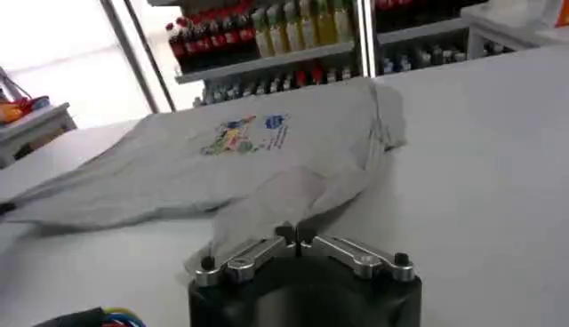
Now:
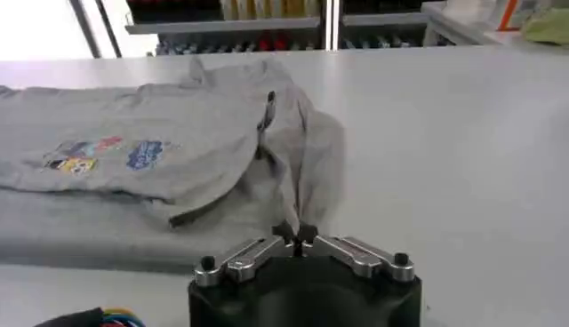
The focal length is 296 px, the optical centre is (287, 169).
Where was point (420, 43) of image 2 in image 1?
[464, 49]
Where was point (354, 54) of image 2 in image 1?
[395, 78]
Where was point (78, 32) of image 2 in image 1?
[137, 87]
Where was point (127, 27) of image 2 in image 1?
[176, 78]
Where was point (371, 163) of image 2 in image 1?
[428, 201]
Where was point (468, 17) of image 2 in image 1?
[516, 16]
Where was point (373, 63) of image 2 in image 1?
[416, 86]
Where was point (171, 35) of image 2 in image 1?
[215, 80]
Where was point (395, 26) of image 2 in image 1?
[433, 36]
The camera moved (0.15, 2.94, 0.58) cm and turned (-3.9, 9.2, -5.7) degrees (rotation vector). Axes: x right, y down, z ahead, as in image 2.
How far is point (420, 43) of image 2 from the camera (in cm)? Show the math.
In image 1: (464, 49)
Lens distortion: small
With the camera's turn undone = (464, 49) rotated by (3.9, -9.2, 5.7) degrees = (419, 51)
Shift in y = 51 − 43 = 8 px, too small to triangulate
Estimated depth ≈ 133.5 cm
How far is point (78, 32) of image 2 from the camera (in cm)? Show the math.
In image 1: (137, 87)
Lens distortion: small
With the camera's turn undone = (137, 87) rotated by (3.9, -9.2, 5.7) degrees = (78, 36)
Shift in y = 36 − 32 = 4 px, too small to triangulate
Estimated depth ≈ 202.0 cm
